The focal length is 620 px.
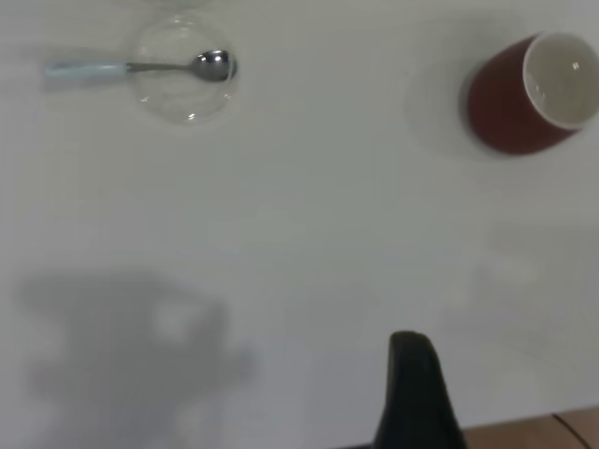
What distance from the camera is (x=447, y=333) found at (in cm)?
53.7

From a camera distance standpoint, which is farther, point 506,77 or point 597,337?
point 597,337

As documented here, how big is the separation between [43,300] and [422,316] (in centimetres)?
30.2

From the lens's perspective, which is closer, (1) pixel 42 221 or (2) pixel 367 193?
(1) pixel 42 221

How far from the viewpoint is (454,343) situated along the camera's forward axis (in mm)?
537

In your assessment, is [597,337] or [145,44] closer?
[145,44]

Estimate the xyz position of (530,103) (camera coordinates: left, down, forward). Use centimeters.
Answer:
(-17.7, -9.3, 47.9)

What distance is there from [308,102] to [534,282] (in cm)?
25.9

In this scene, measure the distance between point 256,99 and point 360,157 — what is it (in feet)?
0.330

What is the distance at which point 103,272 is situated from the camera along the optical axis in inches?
18.86

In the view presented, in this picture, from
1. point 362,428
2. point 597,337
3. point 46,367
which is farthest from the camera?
point 597,337

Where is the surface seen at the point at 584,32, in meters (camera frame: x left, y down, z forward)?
(-0.274, -0.186, 0.604)

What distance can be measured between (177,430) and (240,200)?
0.608ft

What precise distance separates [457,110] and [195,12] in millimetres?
242

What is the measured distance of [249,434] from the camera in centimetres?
49.0

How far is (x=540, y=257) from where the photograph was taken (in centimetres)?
56.5

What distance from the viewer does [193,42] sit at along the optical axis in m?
0.516

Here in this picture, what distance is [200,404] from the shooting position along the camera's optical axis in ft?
1.587

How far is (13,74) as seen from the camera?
1.584 feet

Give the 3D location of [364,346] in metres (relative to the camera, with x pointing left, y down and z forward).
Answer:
(-0.054, 0.102, 0.518)

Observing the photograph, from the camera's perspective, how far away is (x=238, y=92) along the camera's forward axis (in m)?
0.520

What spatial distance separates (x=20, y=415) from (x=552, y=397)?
437 millimetres

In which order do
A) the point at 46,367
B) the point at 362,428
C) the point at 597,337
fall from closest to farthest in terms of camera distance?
the point at 46,367
the point at 362,428
the point at 597,337
